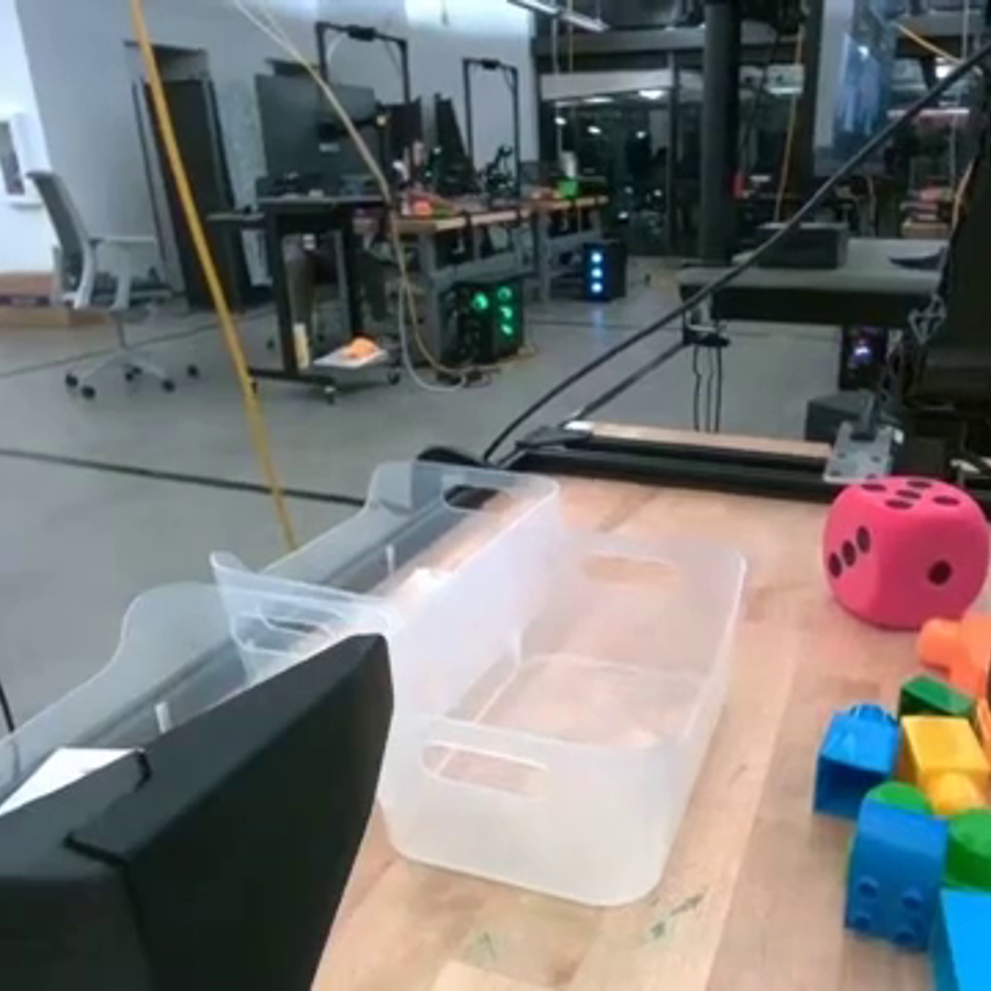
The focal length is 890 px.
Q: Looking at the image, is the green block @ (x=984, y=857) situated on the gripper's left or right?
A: Right
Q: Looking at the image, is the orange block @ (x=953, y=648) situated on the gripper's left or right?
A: Right
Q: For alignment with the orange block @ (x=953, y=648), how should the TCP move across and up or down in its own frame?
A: 18.3 cm to the right and 18.6 cm down
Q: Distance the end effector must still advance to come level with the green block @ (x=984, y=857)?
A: About 17.2 cm
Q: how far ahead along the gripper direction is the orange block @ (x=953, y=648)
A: About 33.8 cm
